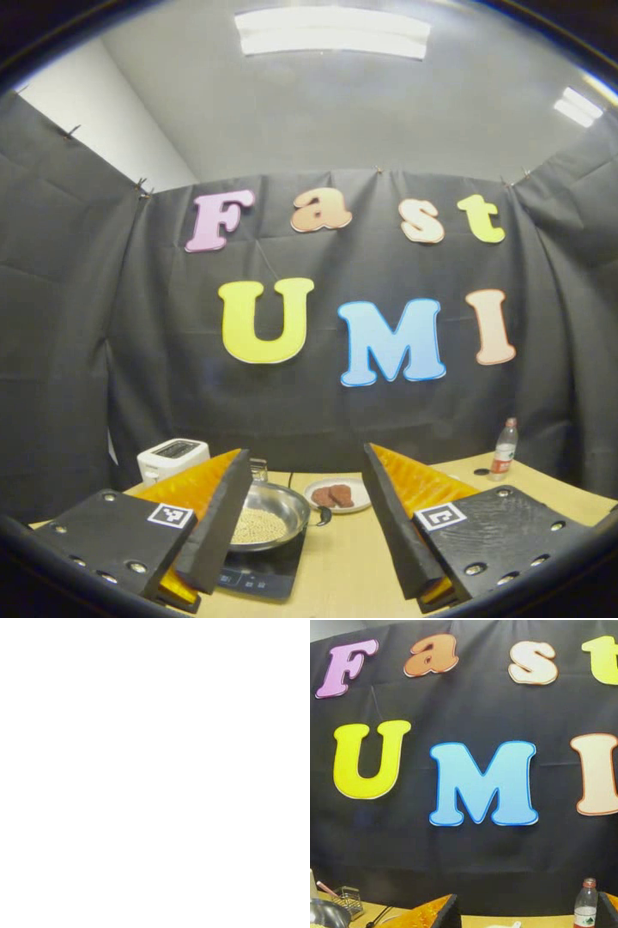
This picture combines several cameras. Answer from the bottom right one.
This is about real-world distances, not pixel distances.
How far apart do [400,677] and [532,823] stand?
842mm

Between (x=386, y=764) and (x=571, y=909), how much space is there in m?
0.875

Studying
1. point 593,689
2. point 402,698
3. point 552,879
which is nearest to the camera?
point 552,879

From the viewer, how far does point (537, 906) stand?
0.813 metres

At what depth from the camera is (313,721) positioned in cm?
110.7

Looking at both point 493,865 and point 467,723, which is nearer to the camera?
point 493,865

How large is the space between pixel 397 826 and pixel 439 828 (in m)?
0.156

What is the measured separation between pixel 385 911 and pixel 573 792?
0.798m

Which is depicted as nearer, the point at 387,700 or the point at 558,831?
the point at 558,831

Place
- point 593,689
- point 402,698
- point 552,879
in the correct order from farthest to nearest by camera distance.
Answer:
1. point 402,698
2. point 593,689
3. point 552,879

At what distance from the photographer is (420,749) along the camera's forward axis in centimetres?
100.0

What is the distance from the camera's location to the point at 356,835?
98.3 cm

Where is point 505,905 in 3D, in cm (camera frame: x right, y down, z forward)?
(11.8, 50.0, 83.5)

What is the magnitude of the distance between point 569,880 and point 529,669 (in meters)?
0.900

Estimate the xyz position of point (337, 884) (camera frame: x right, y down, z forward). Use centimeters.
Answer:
(-53.8, 48.2, 96.4)

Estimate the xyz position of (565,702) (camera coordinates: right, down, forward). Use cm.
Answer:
(36.2, -30.3, 93.9)

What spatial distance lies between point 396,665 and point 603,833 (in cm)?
112.0

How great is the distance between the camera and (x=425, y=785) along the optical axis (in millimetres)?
968

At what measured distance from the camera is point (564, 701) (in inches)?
37.04

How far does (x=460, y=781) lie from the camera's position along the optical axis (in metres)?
0.943

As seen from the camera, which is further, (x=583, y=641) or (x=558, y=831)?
(x=583, y=641)

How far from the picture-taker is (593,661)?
0.961 meters

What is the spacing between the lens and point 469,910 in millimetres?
855
